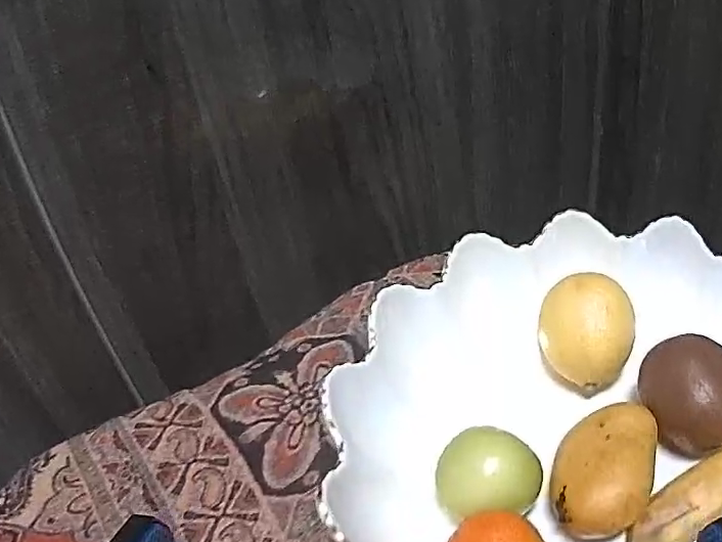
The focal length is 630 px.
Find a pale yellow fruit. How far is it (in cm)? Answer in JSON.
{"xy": [587, 318], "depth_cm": 32.3}
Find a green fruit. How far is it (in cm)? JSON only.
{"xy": [485, 470], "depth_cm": 26.6}
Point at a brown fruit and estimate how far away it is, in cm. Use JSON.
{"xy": [689, 382], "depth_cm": 28.9}
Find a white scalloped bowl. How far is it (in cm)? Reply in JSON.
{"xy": [451, 360], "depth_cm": 33.6}
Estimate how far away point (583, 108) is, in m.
0.51
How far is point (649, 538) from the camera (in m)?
0.26
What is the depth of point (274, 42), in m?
0.34
